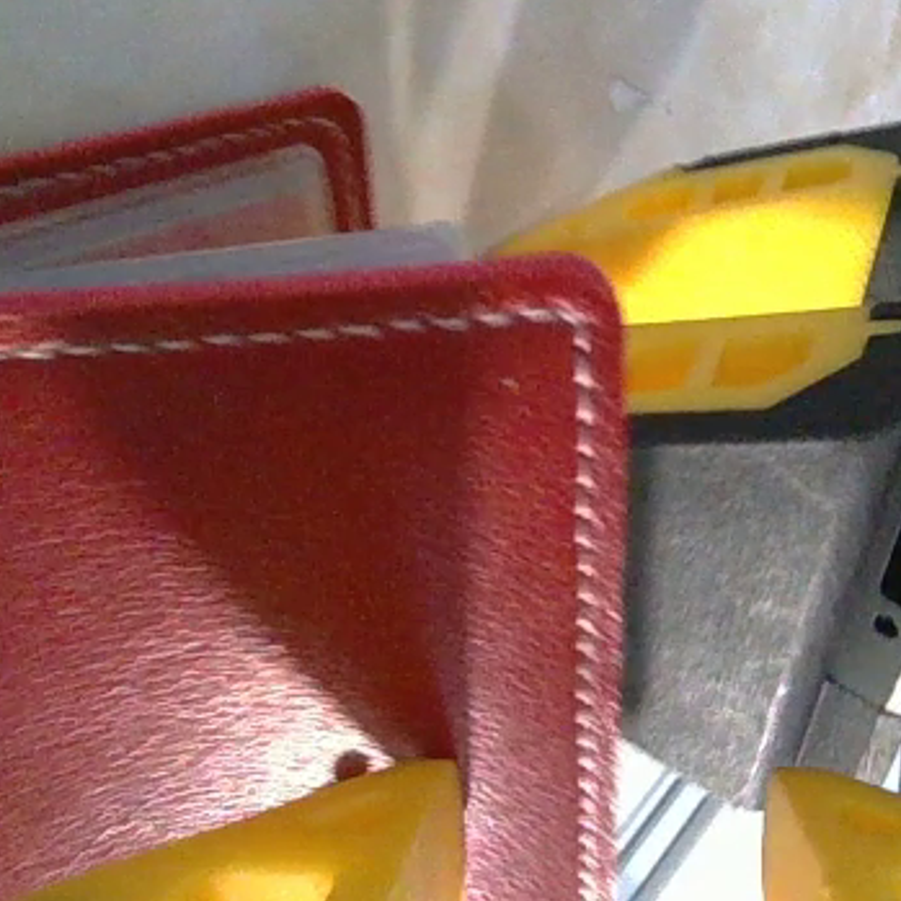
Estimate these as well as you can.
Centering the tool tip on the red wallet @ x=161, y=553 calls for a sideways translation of 3.8cm left.
